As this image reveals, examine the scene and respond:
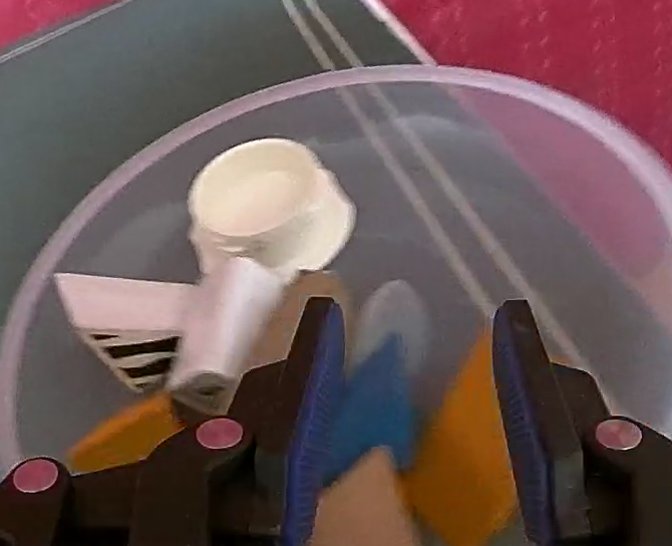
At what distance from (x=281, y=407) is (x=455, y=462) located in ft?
0.234

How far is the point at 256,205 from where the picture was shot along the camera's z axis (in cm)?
22.3

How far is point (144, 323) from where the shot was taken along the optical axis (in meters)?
0.190

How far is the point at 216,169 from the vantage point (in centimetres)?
23.6

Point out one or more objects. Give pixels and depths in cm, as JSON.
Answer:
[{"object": "orange slab", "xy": [462, 460], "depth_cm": 14.5}, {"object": "white rectangular block", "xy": [227, 329], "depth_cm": 18.1}, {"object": "tan block", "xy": [367, 540], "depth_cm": 13.8}]

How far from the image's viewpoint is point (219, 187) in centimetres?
23.2

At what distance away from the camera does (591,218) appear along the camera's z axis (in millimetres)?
204

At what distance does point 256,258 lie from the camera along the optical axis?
0.705ft

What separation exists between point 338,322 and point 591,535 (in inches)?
2.60

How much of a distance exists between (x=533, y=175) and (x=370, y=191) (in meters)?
0.065

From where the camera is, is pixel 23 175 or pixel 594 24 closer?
pixel 23 175

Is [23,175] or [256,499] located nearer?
[256,499]

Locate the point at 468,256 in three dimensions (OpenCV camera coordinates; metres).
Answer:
(0.047, -0.005, 0.217)

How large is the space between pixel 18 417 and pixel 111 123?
223 millimetres

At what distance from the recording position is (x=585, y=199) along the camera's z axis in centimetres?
20.6

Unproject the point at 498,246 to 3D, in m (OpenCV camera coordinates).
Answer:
(0.058, -0.009, 0.215)

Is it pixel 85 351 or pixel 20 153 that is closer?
pixel 85 351

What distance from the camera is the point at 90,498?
0.079m
